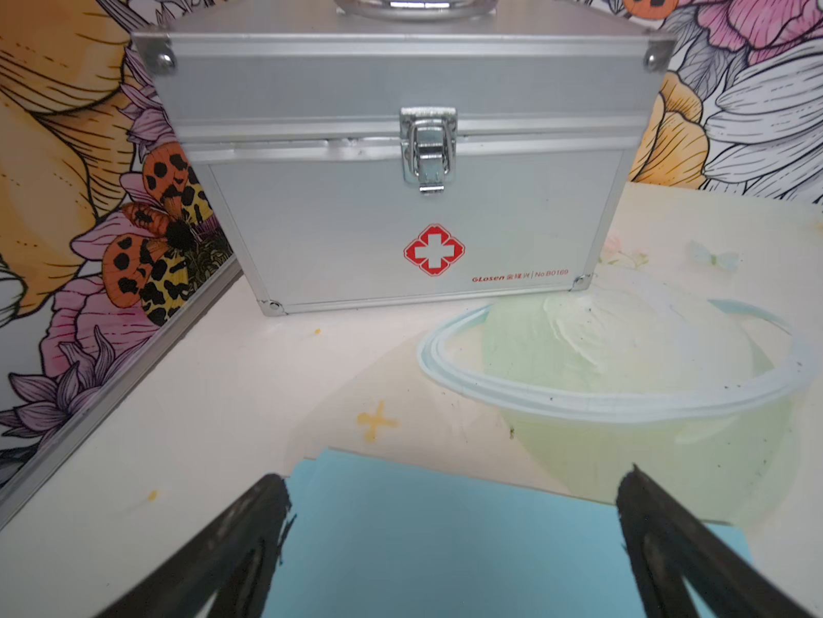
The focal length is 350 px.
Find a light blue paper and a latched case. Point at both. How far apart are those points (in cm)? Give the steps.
Light blue paper: at (445, 535), depth: about 15.8 cm
Latched case: at (402, 224), depth: about 20.7 cm
Difference across the image: about 14.5 cm
Depth difference = 20.7 - 15.8 = 4.9 cm
Distance = sqrt(difference across the image^2 + depth difference^2) = sqrt(14.5^2 + 4.9^2) = 15.3 cm
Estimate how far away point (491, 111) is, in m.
0.17
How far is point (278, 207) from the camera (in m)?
0.19
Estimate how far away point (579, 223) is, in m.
0.23
